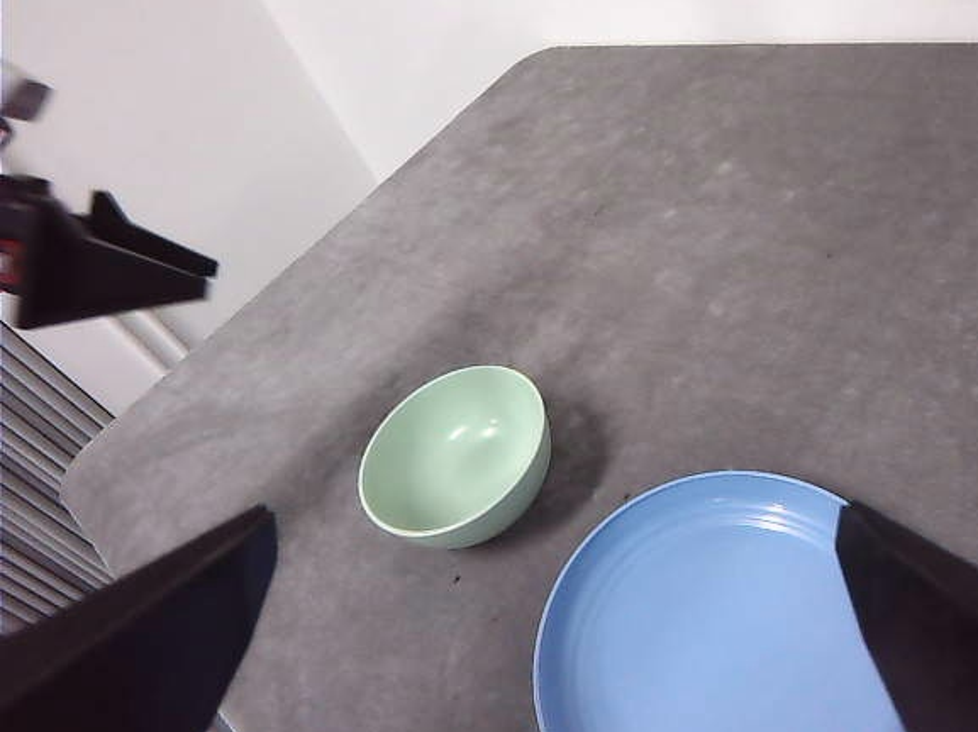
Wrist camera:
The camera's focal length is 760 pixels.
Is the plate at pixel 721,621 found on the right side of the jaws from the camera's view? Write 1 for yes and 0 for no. 1
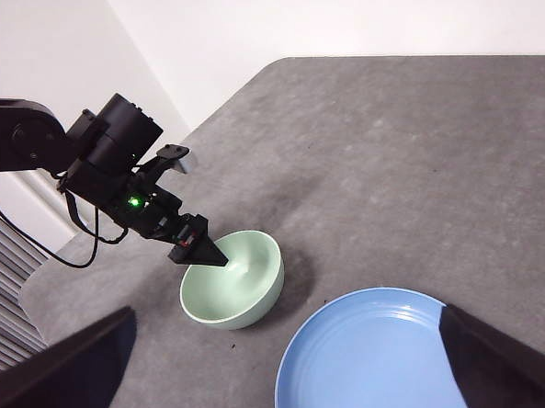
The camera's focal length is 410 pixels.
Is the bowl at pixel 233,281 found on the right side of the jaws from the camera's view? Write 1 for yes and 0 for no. 0
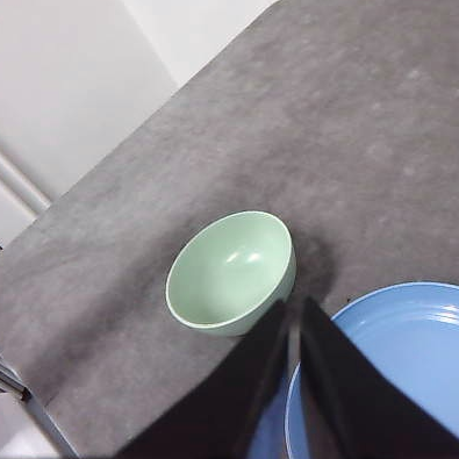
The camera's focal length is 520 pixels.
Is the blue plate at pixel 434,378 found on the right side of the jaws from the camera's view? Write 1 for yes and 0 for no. 1
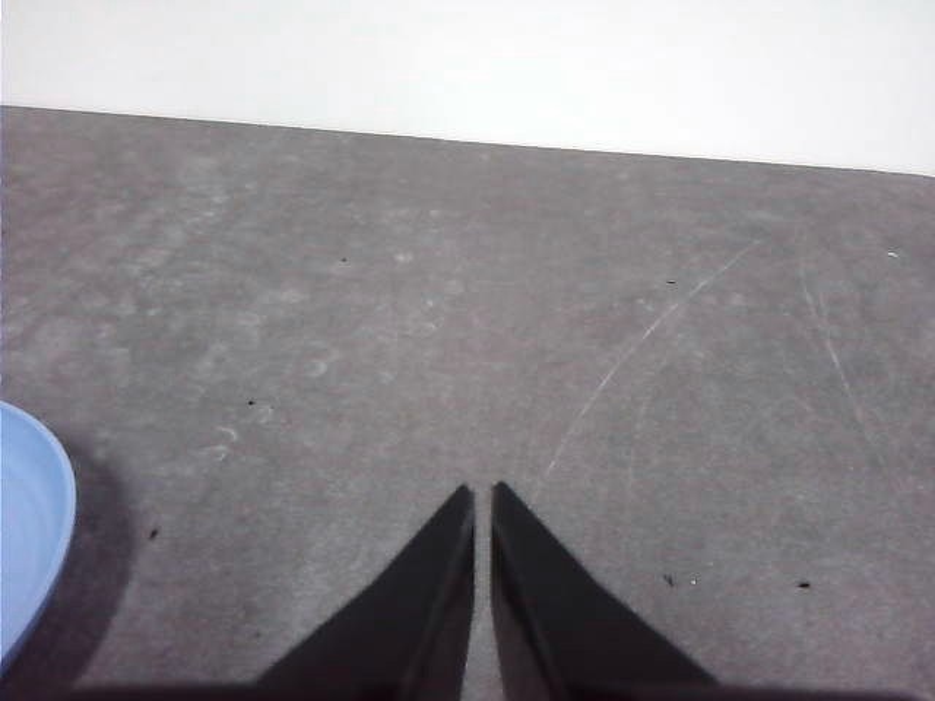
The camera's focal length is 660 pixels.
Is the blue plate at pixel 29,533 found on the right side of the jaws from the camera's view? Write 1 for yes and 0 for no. 0
